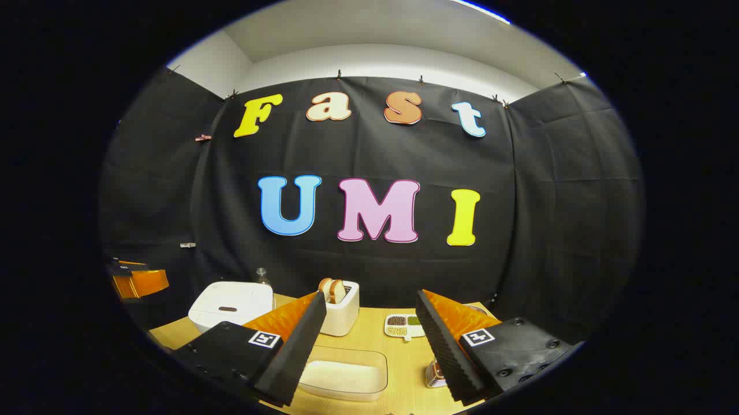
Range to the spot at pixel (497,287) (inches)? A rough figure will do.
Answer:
The spot at pixel (497,287) sits about 32 in away.
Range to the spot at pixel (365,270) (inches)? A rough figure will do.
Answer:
The spot at pixel (365,270) sits about 31 in away.
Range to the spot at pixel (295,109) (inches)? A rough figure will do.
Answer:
The spot at pixel (295,109) sits about 31 in away.
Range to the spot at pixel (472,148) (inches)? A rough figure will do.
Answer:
The spot at pixel (472,148) sits about 32 in away.
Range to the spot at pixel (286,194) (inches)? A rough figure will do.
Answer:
The spot at pixel (286,194) sits about 31 in away.
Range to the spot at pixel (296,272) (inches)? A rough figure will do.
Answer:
The spot at pixel (296,272) sits about 31 in away.
